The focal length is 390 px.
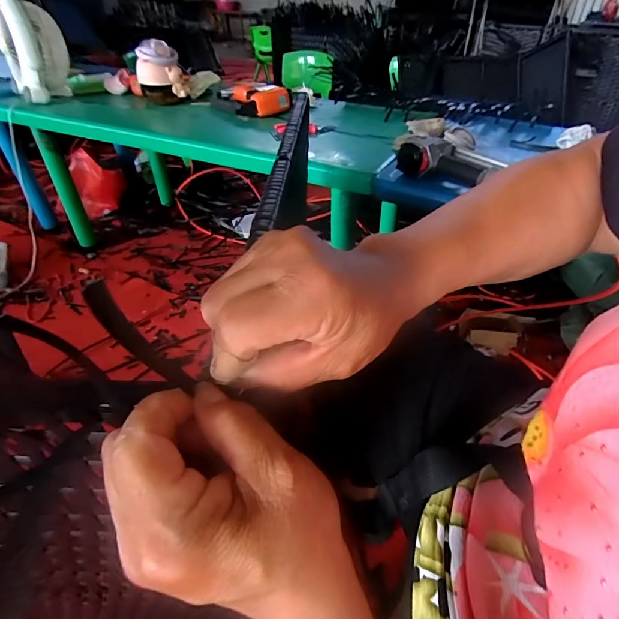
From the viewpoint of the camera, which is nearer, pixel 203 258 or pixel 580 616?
pixel 580 616

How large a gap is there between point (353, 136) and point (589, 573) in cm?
97.0

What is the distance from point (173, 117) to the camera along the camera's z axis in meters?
1.084

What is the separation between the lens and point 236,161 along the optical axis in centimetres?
89.6

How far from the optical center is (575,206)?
0.242 m

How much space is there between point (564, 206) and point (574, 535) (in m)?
0.188

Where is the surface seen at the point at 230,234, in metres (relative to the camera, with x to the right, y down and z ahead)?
(-0.304, -0.290, 1.557)

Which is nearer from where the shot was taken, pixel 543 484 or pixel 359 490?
pixel 543 484

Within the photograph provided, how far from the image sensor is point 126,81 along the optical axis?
1.290 metres

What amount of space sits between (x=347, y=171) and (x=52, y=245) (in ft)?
4.228

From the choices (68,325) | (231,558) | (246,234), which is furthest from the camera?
(246,234)

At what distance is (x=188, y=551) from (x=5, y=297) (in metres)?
1.390

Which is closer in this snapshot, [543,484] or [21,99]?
[543,484]

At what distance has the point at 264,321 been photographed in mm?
152

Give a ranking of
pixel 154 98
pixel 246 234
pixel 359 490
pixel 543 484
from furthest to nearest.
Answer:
pixel 246 234 → pixel 154 98 → pixel 359 490 → pixel 543 484

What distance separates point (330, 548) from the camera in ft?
0.477

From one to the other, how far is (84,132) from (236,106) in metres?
0.395

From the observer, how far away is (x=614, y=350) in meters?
0.182

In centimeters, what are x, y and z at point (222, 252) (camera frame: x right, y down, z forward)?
(-31.4, -20.8, 146.1)

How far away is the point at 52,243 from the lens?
5.077 ft

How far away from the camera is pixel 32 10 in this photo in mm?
1138

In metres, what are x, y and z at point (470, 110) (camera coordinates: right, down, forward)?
(0.425, -0.522, 1.013)

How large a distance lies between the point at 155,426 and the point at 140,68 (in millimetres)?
1257
